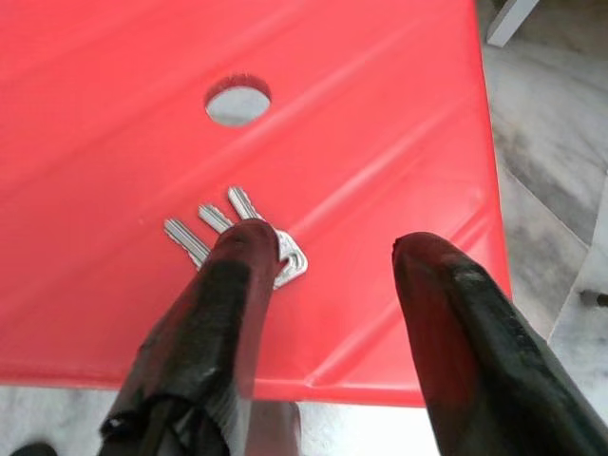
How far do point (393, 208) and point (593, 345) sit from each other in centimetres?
64.9

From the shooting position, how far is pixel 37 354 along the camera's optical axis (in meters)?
0.135

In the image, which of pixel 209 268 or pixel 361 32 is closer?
pixel 209 268

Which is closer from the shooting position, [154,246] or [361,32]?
[154,246]

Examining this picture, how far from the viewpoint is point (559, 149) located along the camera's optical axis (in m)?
0.733

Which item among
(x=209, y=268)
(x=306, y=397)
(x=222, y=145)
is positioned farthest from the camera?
(x=222, y=145)

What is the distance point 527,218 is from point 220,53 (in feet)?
2.166

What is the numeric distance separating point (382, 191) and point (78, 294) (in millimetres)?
127

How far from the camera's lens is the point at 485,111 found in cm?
19.0

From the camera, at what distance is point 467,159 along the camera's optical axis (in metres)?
0.178

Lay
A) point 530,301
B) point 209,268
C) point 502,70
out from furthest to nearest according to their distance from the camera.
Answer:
point 502,70 → point 530,301 → point 209,268

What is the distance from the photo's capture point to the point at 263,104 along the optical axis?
178 mm

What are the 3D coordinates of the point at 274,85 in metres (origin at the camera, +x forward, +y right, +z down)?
(0.182, -0.013, -0.065)

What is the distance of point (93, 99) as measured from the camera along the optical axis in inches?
6.72

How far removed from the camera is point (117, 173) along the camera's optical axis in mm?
160

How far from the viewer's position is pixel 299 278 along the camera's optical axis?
0.497 ft

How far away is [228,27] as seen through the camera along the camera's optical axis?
0.191 meters

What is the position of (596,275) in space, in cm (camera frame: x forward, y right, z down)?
(65.1, 50.4, 9.2)

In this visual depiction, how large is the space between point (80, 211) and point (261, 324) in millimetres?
112

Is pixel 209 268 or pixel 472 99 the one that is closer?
pixel 209 268

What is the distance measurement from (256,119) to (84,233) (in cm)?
8.6

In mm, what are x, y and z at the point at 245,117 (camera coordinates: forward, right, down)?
(175, -25, -48)

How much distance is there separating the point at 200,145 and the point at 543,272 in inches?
26.26
